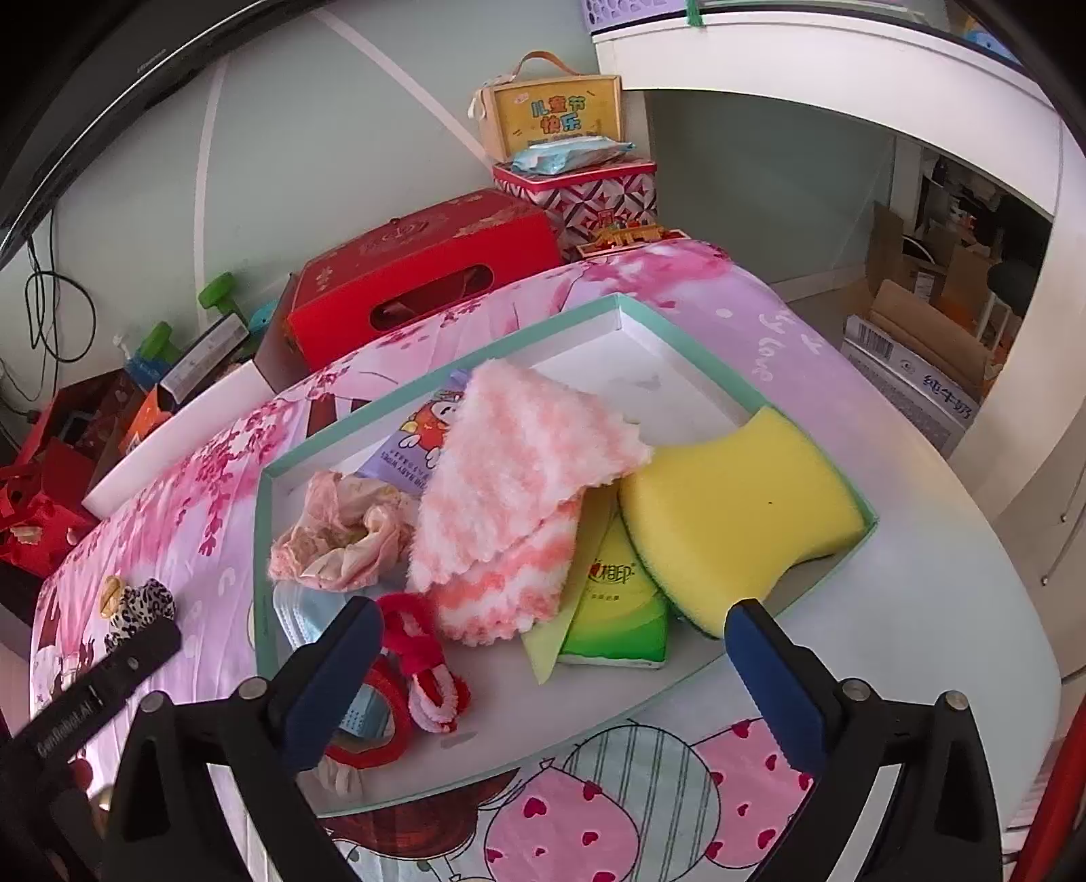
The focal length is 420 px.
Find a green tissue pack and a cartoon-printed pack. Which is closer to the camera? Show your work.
Green tissue pack: at (615, 604), depth ≈ 15.3 cm
Cartoon-printed pack: at (415, 442), depth ≈ 23.3 cm
Compare the depths: 15.3 < 23.3
Closer to the camera: green tissue pack
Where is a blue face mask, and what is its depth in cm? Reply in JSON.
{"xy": [306, 608], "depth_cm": 16.0}
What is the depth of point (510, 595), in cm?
15.0
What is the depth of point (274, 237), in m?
0.486
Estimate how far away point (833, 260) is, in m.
0.979
